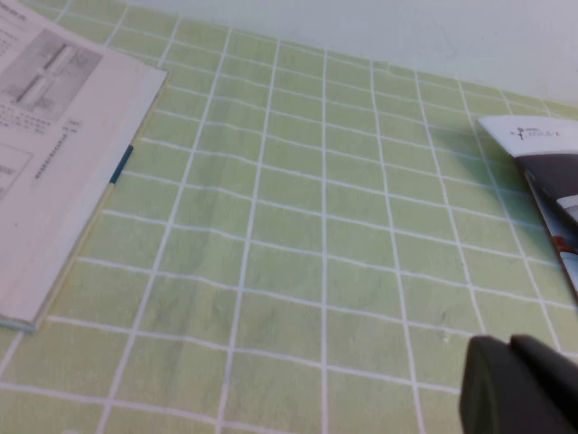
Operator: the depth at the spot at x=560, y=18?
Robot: Approx. 54.5 cm.
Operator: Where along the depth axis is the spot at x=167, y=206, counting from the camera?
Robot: Approx. 35.5 cm.
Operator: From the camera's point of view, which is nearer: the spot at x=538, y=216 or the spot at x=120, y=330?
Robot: The spot at x=120, y=330.
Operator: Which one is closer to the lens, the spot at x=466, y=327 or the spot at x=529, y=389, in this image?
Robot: The spot at x=529, y=389.
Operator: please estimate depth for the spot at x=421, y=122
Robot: Approx. 51.2 cm.
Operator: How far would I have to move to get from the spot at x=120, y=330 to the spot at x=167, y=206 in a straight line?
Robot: Approx. 9.8 cm.
